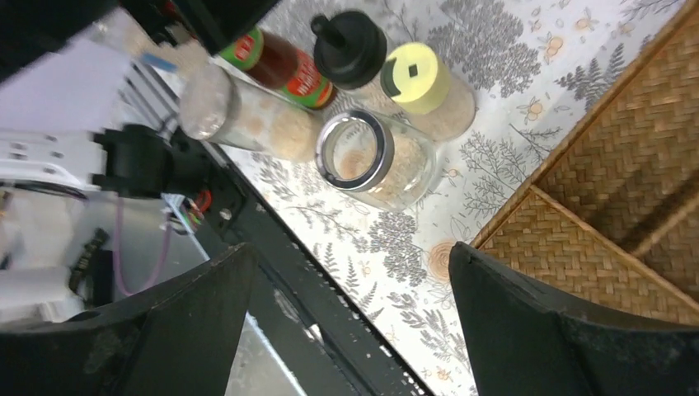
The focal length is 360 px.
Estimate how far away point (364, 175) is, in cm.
28.6
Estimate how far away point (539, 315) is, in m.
0.08
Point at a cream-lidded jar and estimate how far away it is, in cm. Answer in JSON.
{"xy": [236, 115], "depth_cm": 31.4}
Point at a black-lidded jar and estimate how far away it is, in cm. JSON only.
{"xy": [353, 47], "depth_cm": 29.1}
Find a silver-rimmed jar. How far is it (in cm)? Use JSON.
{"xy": [374, 153], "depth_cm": 28.2}
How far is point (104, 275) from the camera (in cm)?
63.4
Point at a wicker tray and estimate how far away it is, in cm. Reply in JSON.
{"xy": [617, 175], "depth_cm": 28.8}
